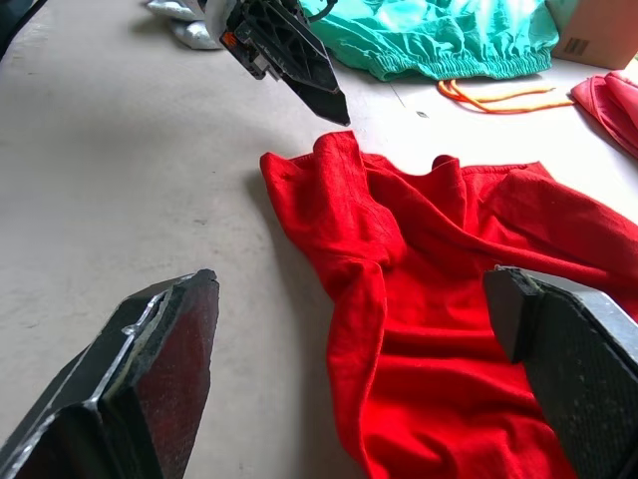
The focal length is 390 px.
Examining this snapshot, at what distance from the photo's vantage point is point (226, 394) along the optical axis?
0.200 metres

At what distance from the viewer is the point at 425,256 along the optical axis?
259mm

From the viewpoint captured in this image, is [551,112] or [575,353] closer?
[575,353]

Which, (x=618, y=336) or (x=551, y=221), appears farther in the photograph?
(x=551, y=221)

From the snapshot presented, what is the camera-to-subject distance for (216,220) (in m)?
0.272

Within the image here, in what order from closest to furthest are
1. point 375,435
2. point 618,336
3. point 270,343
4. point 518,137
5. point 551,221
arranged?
point 618,336 → point 375,435 → point 270,343 → point 551,221 → point 518,137

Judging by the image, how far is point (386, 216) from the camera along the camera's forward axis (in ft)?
0.868

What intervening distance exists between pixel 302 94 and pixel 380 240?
0.141 meters

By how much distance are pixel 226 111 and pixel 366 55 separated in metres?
0.167

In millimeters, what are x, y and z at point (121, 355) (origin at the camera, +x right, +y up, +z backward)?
(-31, -19, -62)

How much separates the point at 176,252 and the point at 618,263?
0.926ft

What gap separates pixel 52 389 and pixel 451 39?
0.505 meters

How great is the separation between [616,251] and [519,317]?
22.3 centimetres

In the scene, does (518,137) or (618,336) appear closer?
(618,336)

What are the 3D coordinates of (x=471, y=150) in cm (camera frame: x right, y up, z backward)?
(14.0, 8.0, -35.6)

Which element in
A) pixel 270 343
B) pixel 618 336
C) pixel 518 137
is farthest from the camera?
pixel 518 137

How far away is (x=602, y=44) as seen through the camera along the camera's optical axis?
0.475 metres

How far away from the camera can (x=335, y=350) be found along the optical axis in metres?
0.198

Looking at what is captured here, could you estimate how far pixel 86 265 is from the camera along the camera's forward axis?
0.238m

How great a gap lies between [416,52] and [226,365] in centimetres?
38.9

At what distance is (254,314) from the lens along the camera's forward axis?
0.230 meters

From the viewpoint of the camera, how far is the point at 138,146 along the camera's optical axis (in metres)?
0.313

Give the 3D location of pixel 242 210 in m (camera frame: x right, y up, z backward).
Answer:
(-0.054, 0.020, -0.281)
